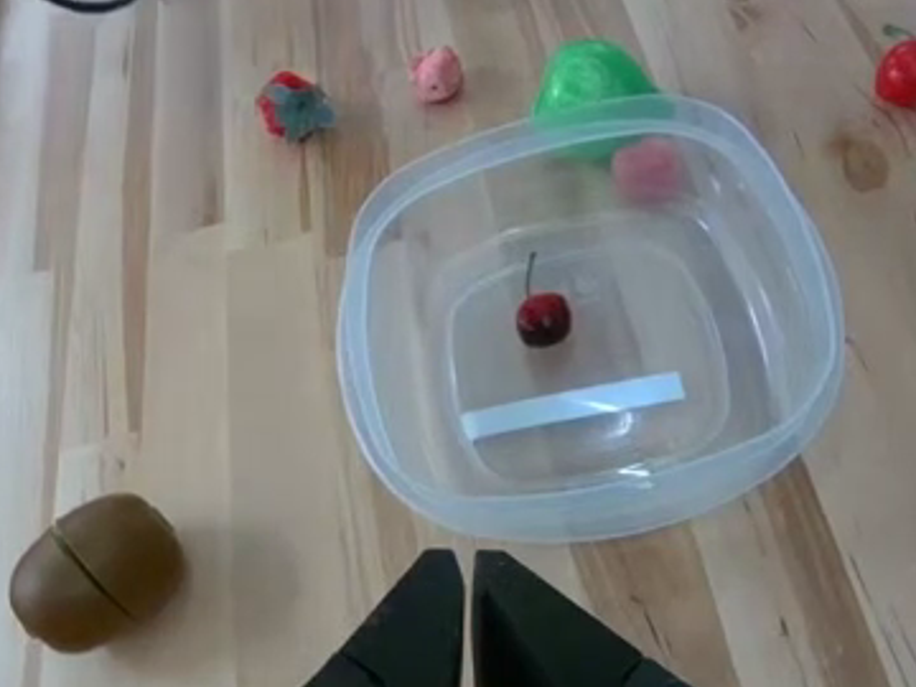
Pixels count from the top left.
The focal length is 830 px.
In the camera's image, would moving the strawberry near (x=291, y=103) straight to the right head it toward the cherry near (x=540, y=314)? yes
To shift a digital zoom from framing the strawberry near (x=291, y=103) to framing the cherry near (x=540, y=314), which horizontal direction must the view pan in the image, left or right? right
